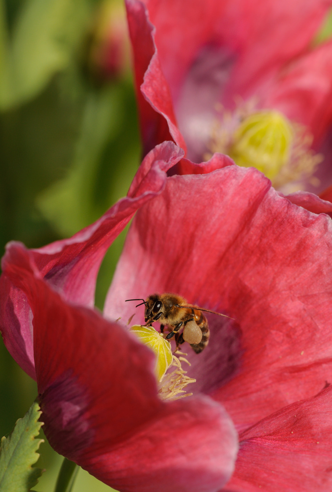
How much jaw opening does the yellow seed pod of poppy at column 263, row 142 require?

14 mm

Range to the honey bee at column 178, row 319?

159 mm

The yellow seed pod of poppy at column 263, row 142 from the honey bee at column 178, row 319, distance?

64 mm

